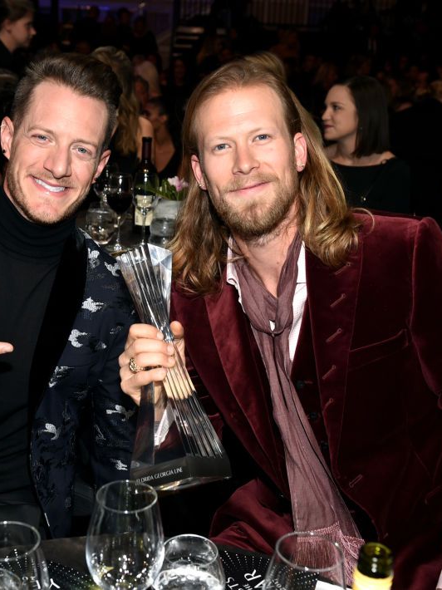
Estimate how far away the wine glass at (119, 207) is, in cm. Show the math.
Endpoints: (117, 172), (117, 254)
True size: about 36.7 cm
Apparent size = 254 - 172 = 82 px
Focal length: about 720 px
Distance = focal length * true size / apparent size = 720 * 36.7 / 82 = 322.2 cm
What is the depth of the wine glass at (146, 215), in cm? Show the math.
Endpoints: (149, 191), (141, 242)
True size: about 24.2 cm
Apparent size = sqrt((149 - 141)^2 + (242 - 191)^2) = 52 px
Distance = focal length * true size / apparent size = 720 * 24.2 / 52 = 335.1 cm
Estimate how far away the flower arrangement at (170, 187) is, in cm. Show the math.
Endpoints: (157, 189), (187, 189)
True size: about 13.7 cm
Apparent size = 187 - 157 = 30 px
Distance = focal length * true size / apparent size = 720 * 13.7 / 30 = 328.8 cm
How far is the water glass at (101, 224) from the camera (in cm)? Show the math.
Endpoints: (101, 207), (101, 246)
True size: about 17.1 cm
Apparent size = 246 - 207 = 39 px
Distance = focal length * true size / apparent size = 720 * 17.1 / 39 = 315.7 cm
